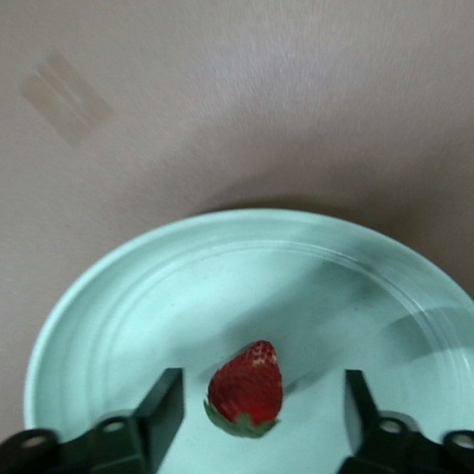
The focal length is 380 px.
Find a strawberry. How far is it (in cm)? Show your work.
Position in the image: (243, 404)
Endpoints: (235, 434), (257, 341)
Size in pixels = sqrt((257 - 235)^2 + (434 - 341)^2) = 96 px
Actual size ≈ 3.6 cm
Distance from the camera = focal length * actual size / size in pixels = 380 * 3.6 / 96 = 14.2 cm
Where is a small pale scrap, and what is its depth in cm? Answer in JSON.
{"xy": [63, 98], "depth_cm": 14.3}
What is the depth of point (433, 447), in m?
0.109
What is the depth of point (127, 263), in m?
0.143
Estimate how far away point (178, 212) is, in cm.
15.5
